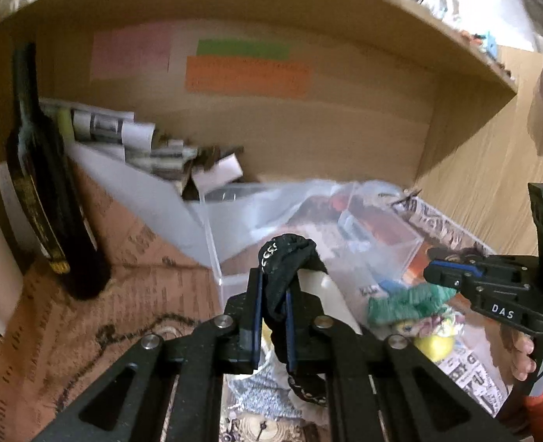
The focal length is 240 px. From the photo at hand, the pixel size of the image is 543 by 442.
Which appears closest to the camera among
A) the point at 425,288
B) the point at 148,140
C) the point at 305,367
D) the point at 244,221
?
the point at 305,367

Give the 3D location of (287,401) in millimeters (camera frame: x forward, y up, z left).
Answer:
(153, -145, -12)

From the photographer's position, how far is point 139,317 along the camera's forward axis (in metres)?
0.209

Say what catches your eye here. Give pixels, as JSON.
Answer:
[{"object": "dark bottle", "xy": [48, 204]}, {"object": "clear plastic box", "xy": [314, 219]}, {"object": "green cloth", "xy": [407, 302]}]

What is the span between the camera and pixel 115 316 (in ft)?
0.661

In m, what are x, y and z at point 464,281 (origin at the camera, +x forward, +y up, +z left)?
(0.158, -0.056, -0.172)

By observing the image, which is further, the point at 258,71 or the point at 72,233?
the point at 258,71

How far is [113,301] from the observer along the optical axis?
0.705ft

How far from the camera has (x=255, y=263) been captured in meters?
0.305

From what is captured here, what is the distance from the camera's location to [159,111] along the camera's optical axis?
0.332 m

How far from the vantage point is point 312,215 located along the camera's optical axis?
0.416m

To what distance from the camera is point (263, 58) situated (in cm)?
32.2

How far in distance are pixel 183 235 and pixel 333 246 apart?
218mm

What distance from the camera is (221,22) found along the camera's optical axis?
0.892 feet

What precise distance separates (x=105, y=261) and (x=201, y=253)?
131 millimetres

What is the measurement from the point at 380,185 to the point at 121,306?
53.2 centimetres

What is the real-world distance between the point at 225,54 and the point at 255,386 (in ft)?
1.396

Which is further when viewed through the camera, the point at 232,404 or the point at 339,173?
the point at 339,173
